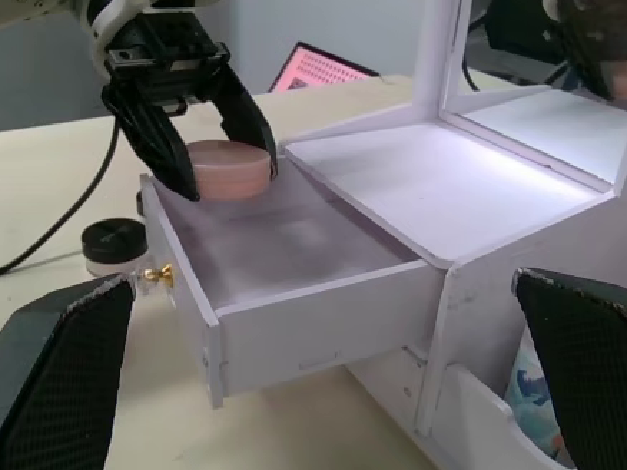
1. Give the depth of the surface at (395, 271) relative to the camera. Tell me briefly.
Its depth is about 24.0 centimetres.
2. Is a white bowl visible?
No.
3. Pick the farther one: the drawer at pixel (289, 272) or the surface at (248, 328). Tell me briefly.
The drawer at pixel (289, 272).
